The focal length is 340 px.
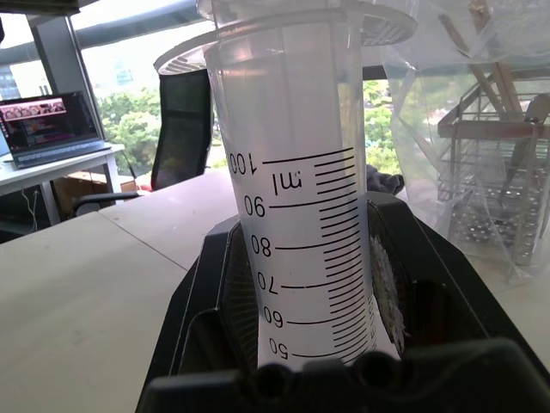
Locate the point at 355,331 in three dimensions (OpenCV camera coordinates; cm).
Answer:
(2.4, 3.5, 9.4)

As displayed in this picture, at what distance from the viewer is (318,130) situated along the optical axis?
0.243 ft

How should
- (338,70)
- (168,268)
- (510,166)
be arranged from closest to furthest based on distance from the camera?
(338,70)
(510,166)
(168,268)

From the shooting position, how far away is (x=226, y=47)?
74 mm

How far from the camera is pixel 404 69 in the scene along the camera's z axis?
27.8 centimetres

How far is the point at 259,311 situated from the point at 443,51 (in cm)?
26.3

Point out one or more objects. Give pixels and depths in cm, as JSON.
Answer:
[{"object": "barrel", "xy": [302, 215], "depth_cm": 7.8}]

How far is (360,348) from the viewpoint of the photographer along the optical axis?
0.097 meters

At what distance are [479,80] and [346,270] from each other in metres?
0.235

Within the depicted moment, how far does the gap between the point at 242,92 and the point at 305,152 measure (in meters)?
0.019

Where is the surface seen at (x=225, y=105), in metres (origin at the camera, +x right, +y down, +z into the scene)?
(-0.010, -0.024, 0.079)

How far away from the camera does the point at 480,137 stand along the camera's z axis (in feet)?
0.812

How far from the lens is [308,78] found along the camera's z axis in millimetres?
72

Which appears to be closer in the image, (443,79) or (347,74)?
(347,74)

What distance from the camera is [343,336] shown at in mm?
92

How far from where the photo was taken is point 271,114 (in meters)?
0.074

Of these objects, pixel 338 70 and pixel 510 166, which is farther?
pixel 510 166
